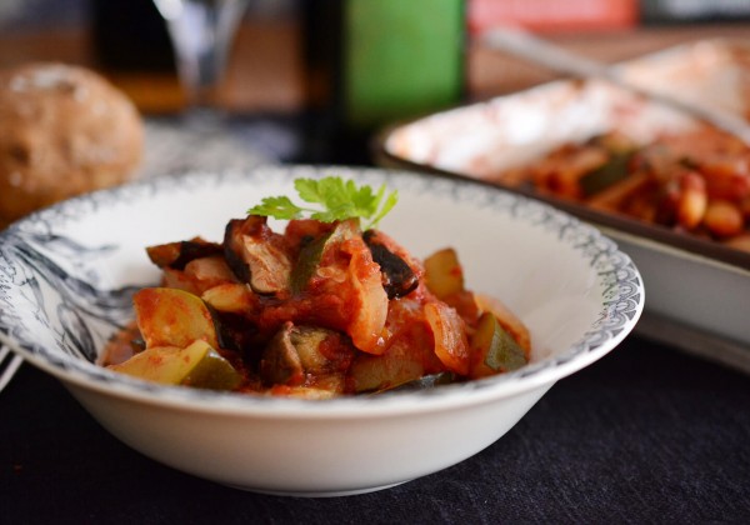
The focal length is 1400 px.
[request] From this vantage point, how far off is the parsley sprig garnish at (330, 201)? Measure in cm. A rough figure will do. Answer in a sentence.
[reply] The estimated depth of the parsley sprig garnish at (330, 201) from the camera is 45 cm.
